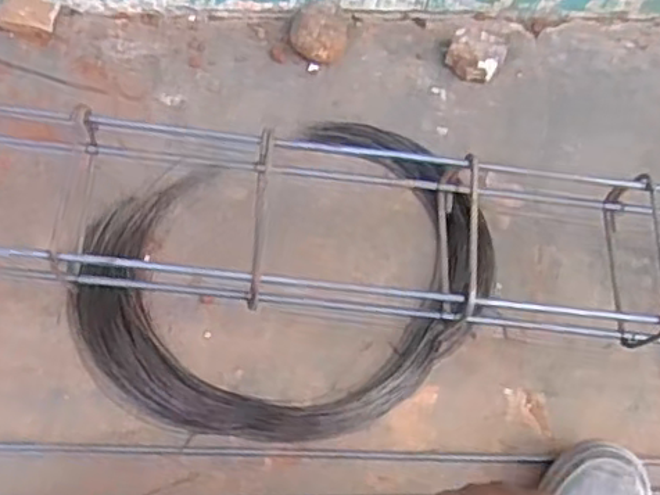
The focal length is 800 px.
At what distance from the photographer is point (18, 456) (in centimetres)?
75.8

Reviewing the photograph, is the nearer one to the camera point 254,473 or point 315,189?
point 254,473

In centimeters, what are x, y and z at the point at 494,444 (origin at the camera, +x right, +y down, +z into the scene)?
(16.1, 19.6, 81.2)

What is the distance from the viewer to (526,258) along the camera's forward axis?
2.935ft

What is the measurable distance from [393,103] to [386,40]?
0.090 meters

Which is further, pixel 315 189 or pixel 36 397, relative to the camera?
pixel 315 189

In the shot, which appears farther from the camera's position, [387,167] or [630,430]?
[387,167]

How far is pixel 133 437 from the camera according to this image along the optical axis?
2.546 ft

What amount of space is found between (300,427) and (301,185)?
269mm

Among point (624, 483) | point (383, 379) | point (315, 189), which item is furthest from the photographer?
point (315, 189)

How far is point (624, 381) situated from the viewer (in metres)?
0.840

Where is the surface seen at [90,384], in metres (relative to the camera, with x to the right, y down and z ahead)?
(-0.241, 0.139, 0.790)

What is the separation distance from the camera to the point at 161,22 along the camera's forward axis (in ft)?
3.183

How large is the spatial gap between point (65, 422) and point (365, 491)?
30.2 centimetres

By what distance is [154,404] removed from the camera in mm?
787

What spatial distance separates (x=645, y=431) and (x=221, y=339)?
1.417ft

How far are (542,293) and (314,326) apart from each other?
245mm

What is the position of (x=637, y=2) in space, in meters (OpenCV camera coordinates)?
(0.368, -0.296, 1.008)

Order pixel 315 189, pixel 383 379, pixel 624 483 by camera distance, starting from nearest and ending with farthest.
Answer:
pixel 624 483 → pixel 383 379 → pixel 315 189

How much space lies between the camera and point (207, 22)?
0.975m

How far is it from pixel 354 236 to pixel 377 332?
0.372ft

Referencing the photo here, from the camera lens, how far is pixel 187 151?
2.969ft

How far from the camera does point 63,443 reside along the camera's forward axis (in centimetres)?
77.2
